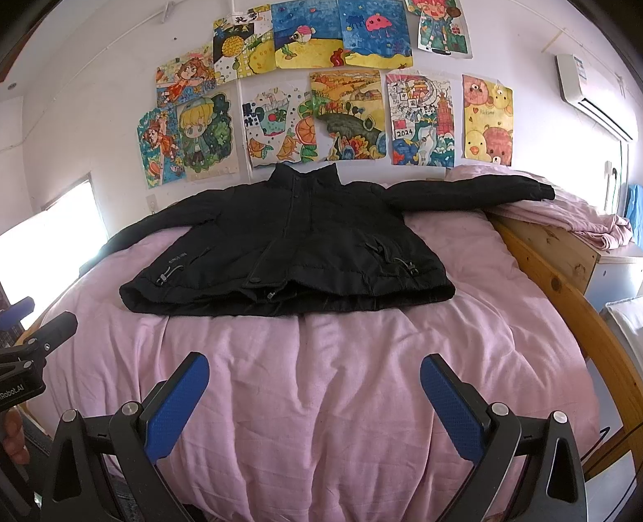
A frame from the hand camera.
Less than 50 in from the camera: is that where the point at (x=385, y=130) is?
yes

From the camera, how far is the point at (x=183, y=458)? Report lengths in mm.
About 160 mm.

